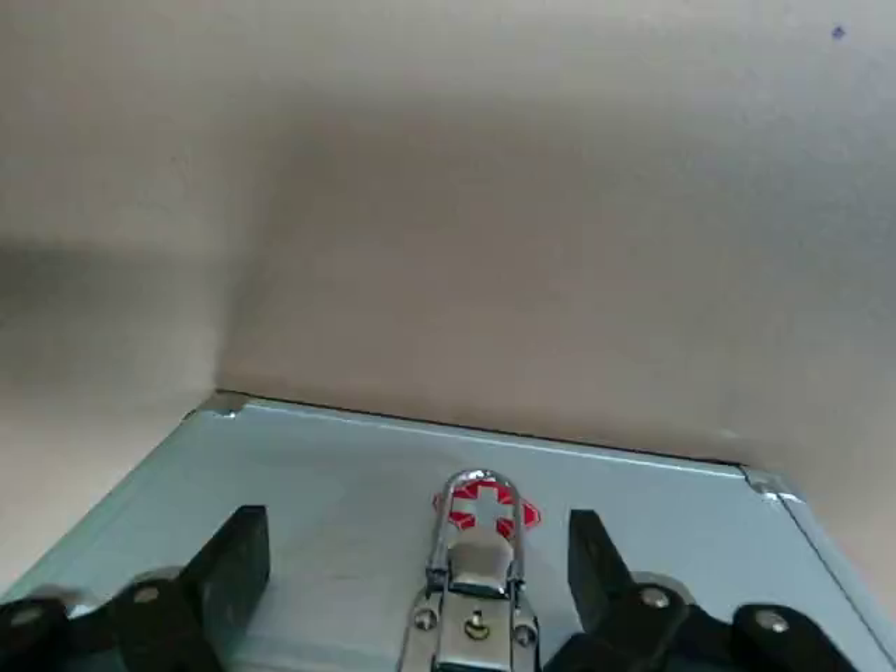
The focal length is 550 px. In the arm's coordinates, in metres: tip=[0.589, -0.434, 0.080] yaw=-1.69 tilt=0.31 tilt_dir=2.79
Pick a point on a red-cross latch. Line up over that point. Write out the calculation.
Red-cross latch: pixel (478, 527)
Going straight down, the gripper lands at: (447, 387)
Error right in the picture ≈ 0.016 m
Error up in the picture ≈ -0.008 m
Picture right, in the arm's axes = (cos(yaw), sin(yaw)) = (cos(-1.69), sin(-1.69)) = (-0.119, -0.993)
Picture up, in the arm's axes = (-sin(yaw), cos(yaw)) = (0.993, -0.119)
Move = error right * picture right + error up * picture up = 0.016 * (-0.119, -0.993) + (-0.008) * (0.993, -0.119) = (-0.010, -0.015) m
Goal = tip + move = (0.589, -0.434) + (-0.010, -0.015) = (0.579, -0.449) m
Length of the move = sqrt((-0.010)^2 + (-0.015)^2) = 0.018 m
Lined up before the move (within 0.02 m)? 0.018 < 0.02, so yes
